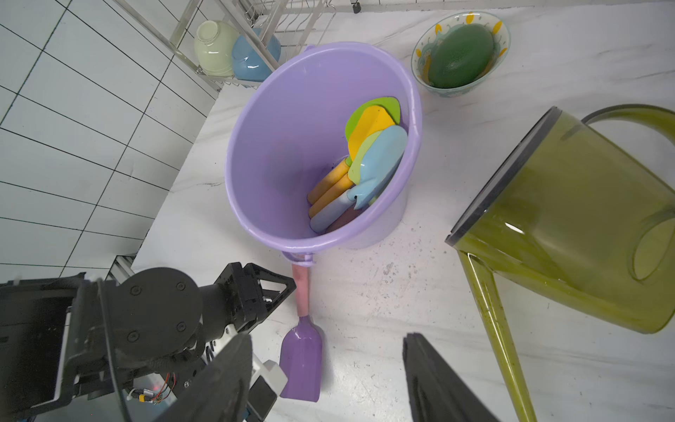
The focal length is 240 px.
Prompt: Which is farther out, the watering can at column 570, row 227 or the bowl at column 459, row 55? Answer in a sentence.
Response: My answer is the bowl.

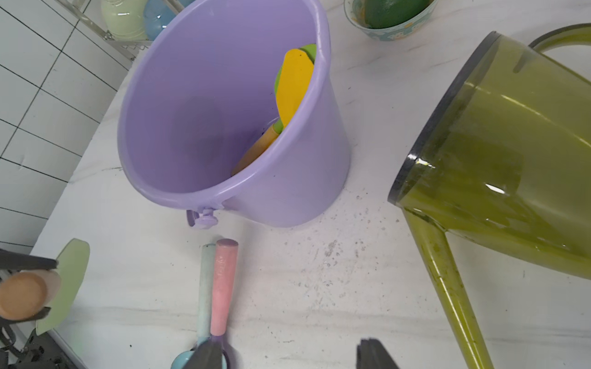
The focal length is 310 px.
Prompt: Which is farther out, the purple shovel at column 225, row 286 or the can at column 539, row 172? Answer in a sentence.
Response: My answer is the purple shovel.

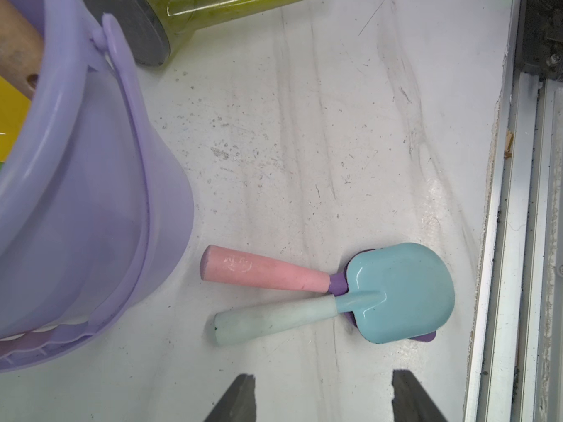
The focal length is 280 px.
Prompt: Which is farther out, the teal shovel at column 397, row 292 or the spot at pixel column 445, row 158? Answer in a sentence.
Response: My answer is the spot at pixel column 445, row 158.

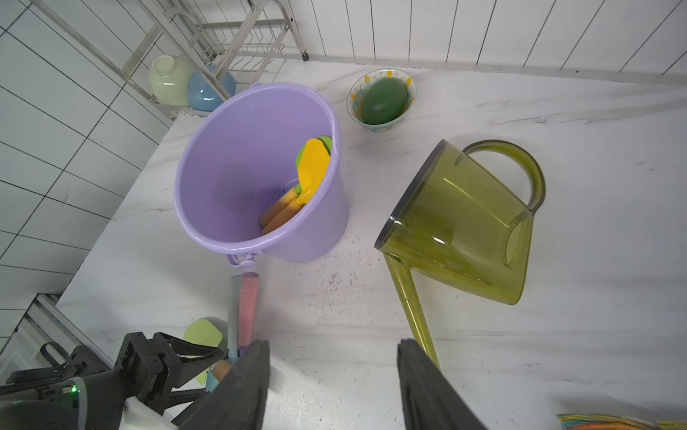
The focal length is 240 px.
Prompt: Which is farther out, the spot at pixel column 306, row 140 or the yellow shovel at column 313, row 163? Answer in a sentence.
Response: My answer is the spot at pixel column 306, row 140.

